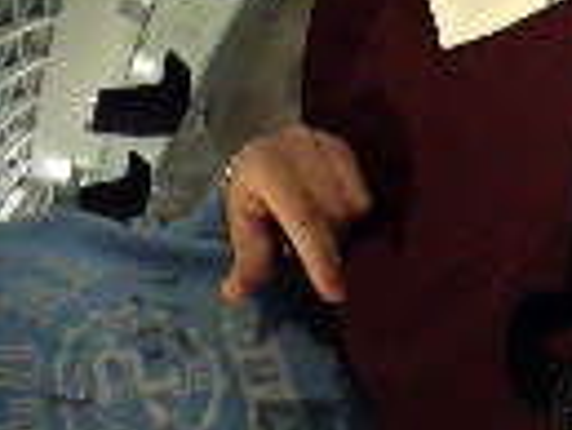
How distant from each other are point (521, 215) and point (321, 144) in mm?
110

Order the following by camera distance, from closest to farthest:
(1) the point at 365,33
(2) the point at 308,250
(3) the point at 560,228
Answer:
(3) the point at 560,228 < (2) the point at 308,250 < (1) the point at 365,33

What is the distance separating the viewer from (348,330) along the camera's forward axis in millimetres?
210

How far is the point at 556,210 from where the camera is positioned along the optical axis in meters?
0.109

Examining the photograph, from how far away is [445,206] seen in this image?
159 mm

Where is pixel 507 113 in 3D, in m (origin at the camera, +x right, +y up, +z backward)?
(0.100, 0.047, -0.132)

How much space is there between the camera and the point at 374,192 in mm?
206

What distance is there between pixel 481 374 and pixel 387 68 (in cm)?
18.8

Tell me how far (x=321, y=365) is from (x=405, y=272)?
0.101 meters

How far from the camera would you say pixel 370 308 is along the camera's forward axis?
0.641ft

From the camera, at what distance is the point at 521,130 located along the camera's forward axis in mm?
125

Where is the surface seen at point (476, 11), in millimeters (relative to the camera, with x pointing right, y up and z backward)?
(96, 107, -143)

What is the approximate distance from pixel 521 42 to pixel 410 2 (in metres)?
0.098

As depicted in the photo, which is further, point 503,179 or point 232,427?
point 232,427

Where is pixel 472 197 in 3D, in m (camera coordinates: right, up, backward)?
(0.087, 0.008, -0.146)

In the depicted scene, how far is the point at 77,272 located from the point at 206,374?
13.5 centimetres

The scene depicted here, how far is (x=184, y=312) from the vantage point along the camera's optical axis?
9.63 inches

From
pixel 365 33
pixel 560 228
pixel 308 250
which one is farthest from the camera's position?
pixel 365 33

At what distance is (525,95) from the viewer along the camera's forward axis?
0.124 metres

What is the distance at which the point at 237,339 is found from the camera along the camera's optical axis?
235mm

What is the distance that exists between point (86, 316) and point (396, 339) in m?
0.204

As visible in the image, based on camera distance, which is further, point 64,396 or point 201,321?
point 201,321
